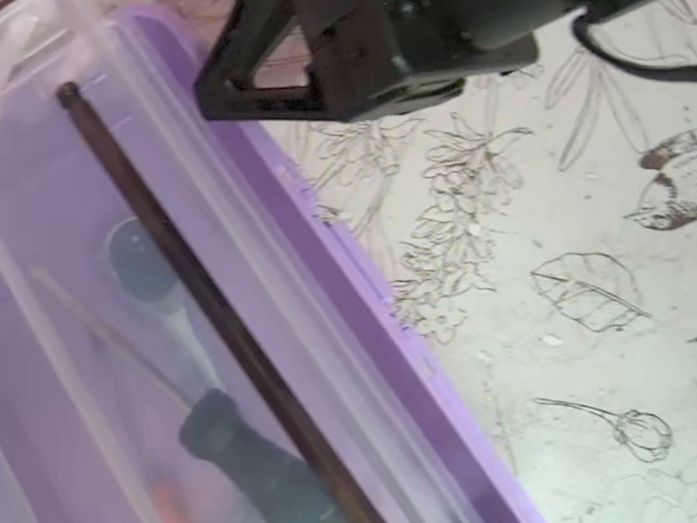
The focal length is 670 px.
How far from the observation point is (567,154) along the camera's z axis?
358 millimetres

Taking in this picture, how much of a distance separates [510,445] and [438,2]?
7.89 inches

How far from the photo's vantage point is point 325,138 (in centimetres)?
33.9

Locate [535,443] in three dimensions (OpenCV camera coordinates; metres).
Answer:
(0.076, 0.074, 0.328)

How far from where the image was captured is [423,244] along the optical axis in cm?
33.7

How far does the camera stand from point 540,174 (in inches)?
13.95

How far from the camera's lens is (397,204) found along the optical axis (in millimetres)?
339

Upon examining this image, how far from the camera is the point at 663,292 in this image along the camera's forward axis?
13.86 inches

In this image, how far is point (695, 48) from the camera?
0.38m

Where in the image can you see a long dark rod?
(231,325)

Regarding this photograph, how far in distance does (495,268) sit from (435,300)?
3.2 centimetres

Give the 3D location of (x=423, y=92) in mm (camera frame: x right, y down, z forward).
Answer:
(18, -45, 198)

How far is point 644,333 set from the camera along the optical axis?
0.35 metres
